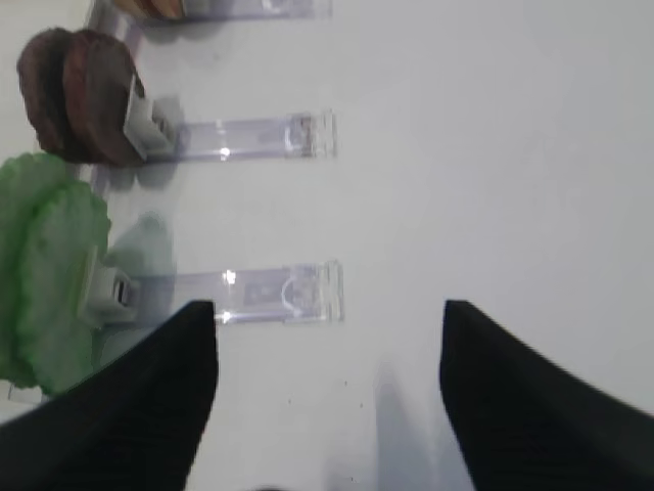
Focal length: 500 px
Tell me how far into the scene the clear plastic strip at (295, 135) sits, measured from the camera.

37.2 cm

